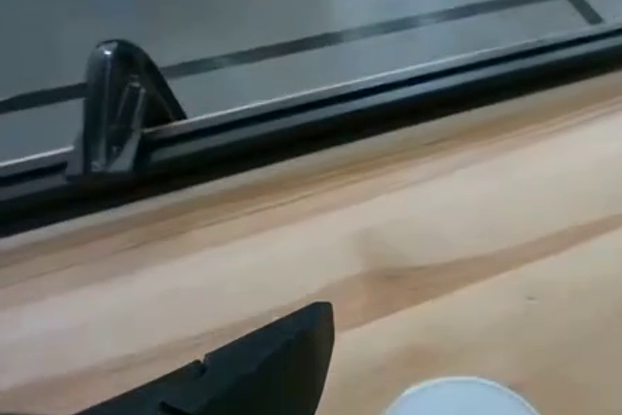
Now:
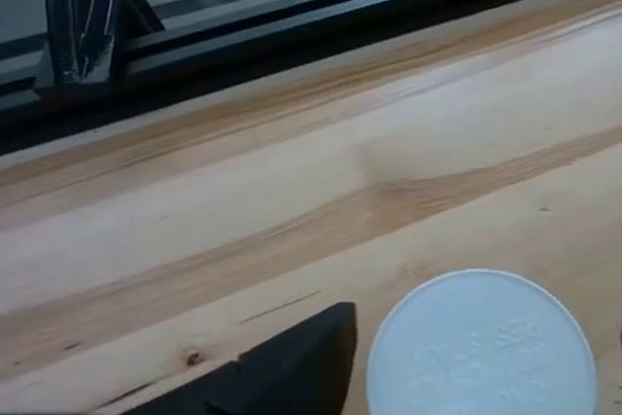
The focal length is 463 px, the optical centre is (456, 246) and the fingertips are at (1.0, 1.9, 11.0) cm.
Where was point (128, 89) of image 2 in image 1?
[149, 175]
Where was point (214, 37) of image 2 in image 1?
[228, 131]
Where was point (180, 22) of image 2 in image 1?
[200, 116]
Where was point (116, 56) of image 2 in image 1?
[140, 147]
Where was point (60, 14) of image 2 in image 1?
[96, 107]
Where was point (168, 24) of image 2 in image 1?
[191, 119]
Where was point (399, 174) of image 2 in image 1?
[396, 260]
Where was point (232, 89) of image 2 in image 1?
[244, 175]
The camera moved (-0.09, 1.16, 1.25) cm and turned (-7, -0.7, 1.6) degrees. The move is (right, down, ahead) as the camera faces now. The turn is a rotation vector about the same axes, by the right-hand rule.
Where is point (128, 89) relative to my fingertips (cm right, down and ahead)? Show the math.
Match in image 1: (149, 175)
Lens distortion: small
Without the rotation = (149, 175) rotated by (7, 0.7, -1.6) degrees = (147, 125)
Shift in y = 125 - 89 = 36 px
Pixels from centre = 125 - 246 = -121 px
Depth = (focal length * move down - pixels from centre * move ahead) / shift = (463 * 1.16 - (-121) * 1.25) / 36 = (537.08 - (-151.25)) / 36 = 688.33 / 36 = 19.1 cm
Right of the camera ≈ -13.7 cm
Down from the camera ≈ -6.6 cm
Offset = (right, down, depth) - fingertips = (-13.7, -6.6, 19.1) - (1.0, 1.9, 11.0) = (-14.7, -8.5, 8.1) cm
Would closing now pinch that exact spot? no
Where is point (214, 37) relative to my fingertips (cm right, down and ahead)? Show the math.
Match in image 1: (228, 131)
Lens distortion: small
Without the rotation = (228, 131) rotated by (7, 0.7, -1.6) degrees = (222, 76)
Shift in y = 76 - 37 = 39 px
Pixels from centre = 76 - 246 = -170 px
Depth = (focal length * move down - pixels from centre * move ahead) / shift = (463 * 1.16 - (-170) * 1.25) / 39 = (537.08 - (-212.5)) / 39 = 749.58 / 39 = 19.2 cm
Right of the camera ≈ -10.2 cm
Down from the camera ≈ -8.7 cm
Offset = (right, down, depth) - fingertips = (-10.2, -8.7, 19.2) - (1.0, 1.9, 11.0) = (-11.2, -10.6, 8.2) cm
Would closing now pinch that exact spot? no
